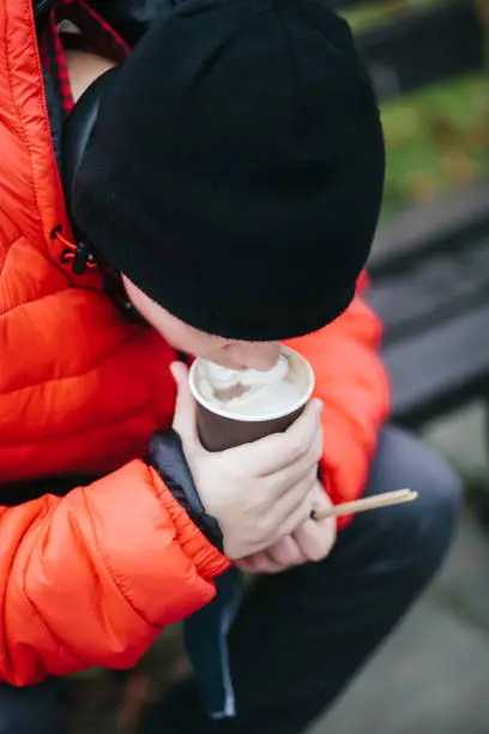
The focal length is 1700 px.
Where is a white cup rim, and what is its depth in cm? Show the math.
Position in the image: (254, 416)
Endpoints: (198, 402), (313, 389)
Apparent size = √((313 - 198)² + (402 - 389)²) = 116 px
Physical size ≈ 7.4 cm
Distance from the camera = focal length × physical size / apparent size = 1700 × 7.4 / 116 = 108.4 cm
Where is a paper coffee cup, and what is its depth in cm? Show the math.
Position in the image: (248, 425)
Endpoints: (199, 431), (314, 383)
Apparent size = √((314 - 199)² + (431 - 383)²) = 125 px
Physical size ≈ 8.2 cm
Distance from the camera = focal length × physical size / apparent size = 1700 × 8.2 / 125 = 111.5 cm
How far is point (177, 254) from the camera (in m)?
1.055
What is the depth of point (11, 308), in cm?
113.5
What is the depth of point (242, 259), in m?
1.047
